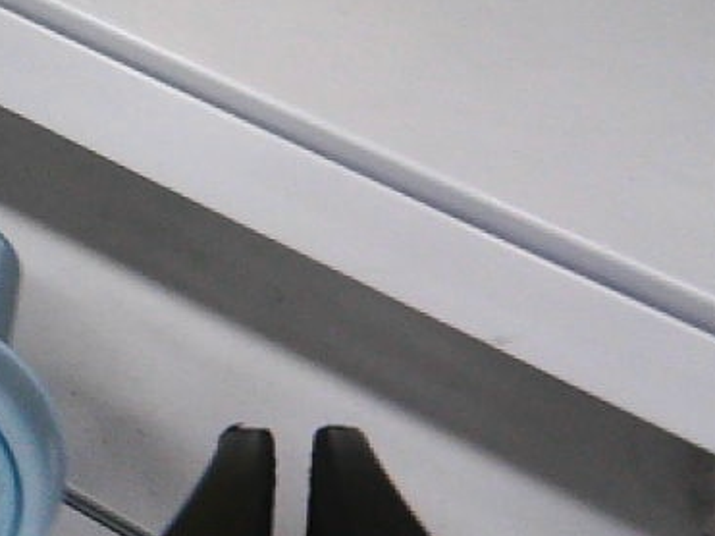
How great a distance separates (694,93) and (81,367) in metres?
0.366

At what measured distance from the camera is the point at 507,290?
0.240m

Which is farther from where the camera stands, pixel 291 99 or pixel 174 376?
pixel 174 376

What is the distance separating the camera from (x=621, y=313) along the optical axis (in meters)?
0.232

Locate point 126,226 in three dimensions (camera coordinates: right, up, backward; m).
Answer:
(-0.149, 0.027, -0.607)

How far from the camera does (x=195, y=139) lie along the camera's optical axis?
254 millimetres

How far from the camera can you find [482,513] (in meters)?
0.522

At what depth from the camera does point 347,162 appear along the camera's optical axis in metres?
0.248

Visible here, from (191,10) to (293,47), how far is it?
31 millimetres

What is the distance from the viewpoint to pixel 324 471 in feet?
0.336

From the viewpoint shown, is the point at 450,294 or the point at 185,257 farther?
the point at 185,257

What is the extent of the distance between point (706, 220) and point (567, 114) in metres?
0.048

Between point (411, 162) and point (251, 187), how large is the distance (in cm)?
4.4

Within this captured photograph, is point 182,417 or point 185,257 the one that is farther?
point 185,257

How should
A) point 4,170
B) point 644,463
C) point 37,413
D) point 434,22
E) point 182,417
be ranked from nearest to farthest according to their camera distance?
point 37,413 < point 434,22 < point 182,417 < point 644,463 < point 4,170

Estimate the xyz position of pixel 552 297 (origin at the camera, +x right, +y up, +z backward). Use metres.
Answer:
(0.048, -0.007, -0.237)

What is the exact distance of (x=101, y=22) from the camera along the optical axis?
10.06 inches

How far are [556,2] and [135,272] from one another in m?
0.348

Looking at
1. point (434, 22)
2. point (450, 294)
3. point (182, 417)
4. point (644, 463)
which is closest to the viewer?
point (450, 294)

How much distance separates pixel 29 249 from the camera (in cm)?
57.8

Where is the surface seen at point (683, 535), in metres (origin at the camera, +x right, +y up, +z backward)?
(0.179, -0.147, -0.539)

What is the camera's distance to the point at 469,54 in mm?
283

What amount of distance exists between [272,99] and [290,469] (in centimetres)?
30.8
